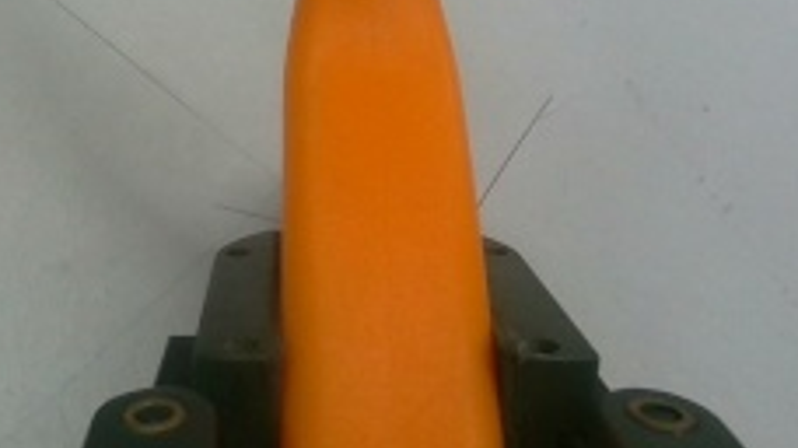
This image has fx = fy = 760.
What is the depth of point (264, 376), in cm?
7.7
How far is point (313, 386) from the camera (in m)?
0.080
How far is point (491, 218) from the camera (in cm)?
18.1
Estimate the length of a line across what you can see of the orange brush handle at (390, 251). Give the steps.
Actual span ≈ 2.3 cm
Edge pixels: (285, 255), (481, 249)
Span in the image = √((481 − 285)² + (255 − 249)²) = 196 px
